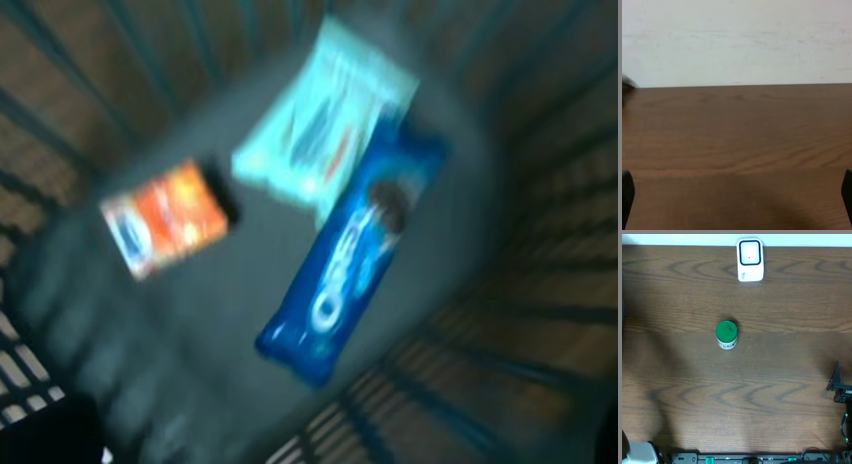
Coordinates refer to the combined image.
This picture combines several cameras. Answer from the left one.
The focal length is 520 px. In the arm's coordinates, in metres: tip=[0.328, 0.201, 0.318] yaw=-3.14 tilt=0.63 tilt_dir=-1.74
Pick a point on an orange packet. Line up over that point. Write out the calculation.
Orange packet: pixel (163, 218)
Going straight down, the gripper lands at: (296, 352)
Gap right in the picture ≈ -0.094 m
Gap up in the picture ≈ 0.089 m
Picture right, in the arm's axes = (cos(yaw), sin(yaw)) = (cos(-3.14), sin(-3.14)) = (-1.000, -0.002)
Picture up, in the arm's axes = (-sin(yaw), cos(yaw)) = (0.002, -1.000)
Move = gap right · picture right + gap up · picture up = -0.094 · (-1.000, -0.002) + 0.089 · (0.002, -1.000) = (0.094, -0.089) m
Goal = tip + move = (0.328, 0.201) + (0.094, -0.089) = (0.422, 0.112) m
Distance to move = √(0.094² + (-0.089)²) = 0.129 m
Lined up to begin with (within 0.02 m)? 0.129 ≥ 0.02, so no
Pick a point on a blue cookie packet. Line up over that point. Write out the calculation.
Blue cookie packet: pixel (351, 263)
Going straight down, the gripper lands at: (296, 352)
Gap right in the picture ≈ 0.037 m
Gap up in the picture ≈ 0.062 m
Picture right, in the arm's axes = (cos(yaw), sin(yaw)) = (cos(-3.14), sin(-3.14)) = (-1.000, -0.002)
Picture up, in the arm's axes = (-sin(yaw), cos(yaw)) = (0.002, -1.000)
Move = gap right · picture right + gap up · picture up = 0.037 · (-1.000, -0.002) + 0.062 · (0.002, -1.000) = (-0.037, -0.062) m
Goal = tip + move = (0.328, 0.201) + (-0.037, -0.062) = (0.291, 0.139) m
Distance to move = √((-0.037)² + (-0.062)²) = 0.072 m
Lined up to begin with (within 0.02 m)? 0.072 ≥ 0.02, so no
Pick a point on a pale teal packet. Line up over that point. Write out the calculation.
Pale teal packet: pixel (317, 118)
Going straight down, the gripper lands at: (296, 352)
Gap right in the picture ≈ 0.011 m
Gap up in the picture ≈ 0.172 m
Picture right, in the arm's axes = (cos(yaw), sin(yaw)) = (cos(-3.14), sin(-3.14)) = (-1.000, -0.002)
Picture up, in the arm's axes = (-sin(yaw), cos(yaw)) = (0.002, -1.000)
Move = gap right · picture right + gap up · picture up = 0.011 · (-1.000, -0.002) + 0.172 · (0.002, -1.000) = (-0.011, -0.172) m
Goal = tip + move = (0.328, 0.201) + (-0.011, -0.172) = (0.317, 0.029) m
Distance to move = √((-0.011)² + (-0.172)²) = 0.172 m
Lined up to begin with (within 0.02 m)? 0.172 ≥ 0.02, so no
